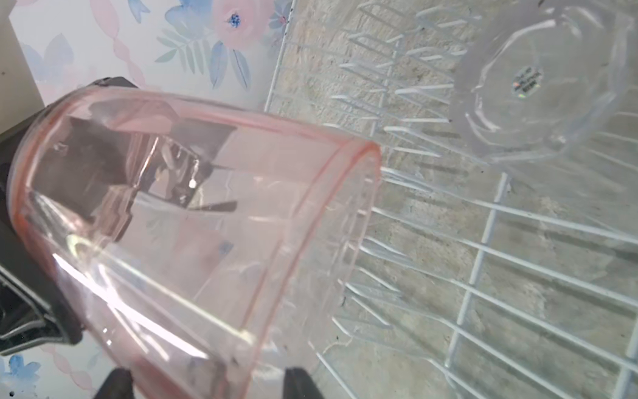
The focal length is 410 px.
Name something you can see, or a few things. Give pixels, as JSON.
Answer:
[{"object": "clear tumbler", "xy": [552, 89]}, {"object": "pink tumbler", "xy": [191, 227]}]

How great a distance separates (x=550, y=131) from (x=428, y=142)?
21.7 cm

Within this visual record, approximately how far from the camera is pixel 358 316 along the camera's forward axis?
1.365 ft

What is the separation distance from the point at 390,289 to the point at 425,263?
0.135 feet

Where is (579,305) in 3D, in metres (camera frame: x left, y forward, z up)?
(-0.133, 0.273, -0.051)

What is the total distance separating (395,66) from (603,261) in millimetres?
256

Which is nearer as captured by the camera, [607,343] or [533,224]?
[607,343]

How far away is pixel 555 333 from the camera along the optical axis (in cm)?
28.0

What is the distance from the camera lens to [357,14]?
1.783ft

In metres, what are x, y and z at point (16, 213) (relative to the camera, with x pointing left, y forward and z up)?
(0.093, 0.109, -0.005)

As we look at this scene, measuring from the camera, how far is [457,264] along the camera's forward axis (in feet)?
1.123

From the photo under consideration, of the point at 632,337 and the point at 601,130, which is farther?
the point at 632,337

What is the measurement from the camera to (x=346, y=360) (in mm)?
417

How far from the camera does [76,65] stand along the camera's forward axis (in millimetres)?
646

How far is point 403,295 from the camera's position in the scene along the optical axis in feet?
1.242

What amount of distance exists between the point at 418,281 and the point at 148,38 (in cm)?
62.5

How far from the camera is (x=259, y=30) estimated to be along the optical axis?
0.811 m

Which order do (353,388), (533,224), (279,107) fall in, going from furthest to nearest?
(279,107), (353,388), (533,224)
